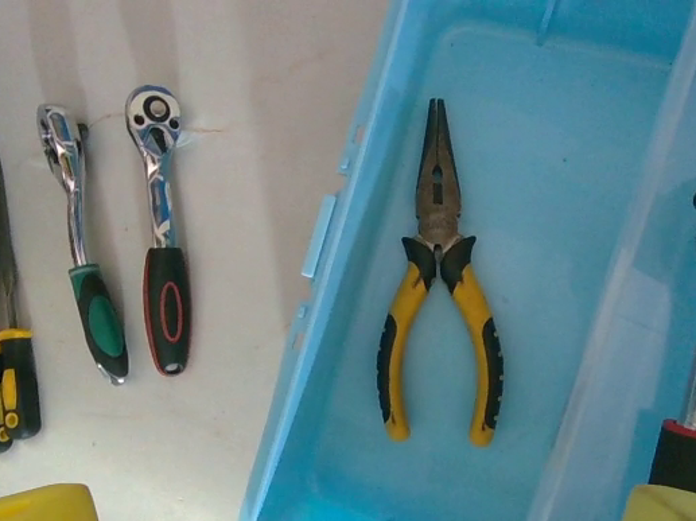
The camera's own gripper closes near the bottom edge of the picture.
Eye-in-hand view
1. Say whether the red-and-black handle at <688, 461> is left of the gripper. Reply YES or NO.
NO
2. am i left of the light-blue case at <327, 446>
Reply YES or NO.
NO
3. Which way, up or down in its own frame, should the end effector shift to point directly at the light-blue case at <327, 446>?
down
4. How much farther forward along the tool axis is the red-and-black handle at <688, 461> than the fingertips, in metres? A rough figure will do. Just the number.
0.05
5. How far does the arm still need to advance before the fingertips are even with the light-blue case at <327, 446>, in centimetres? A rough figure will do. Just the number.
14
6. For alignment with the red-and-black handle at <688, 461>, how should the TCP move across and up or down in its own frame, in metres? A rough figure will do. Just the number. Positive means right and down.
[0.10, 0.04]
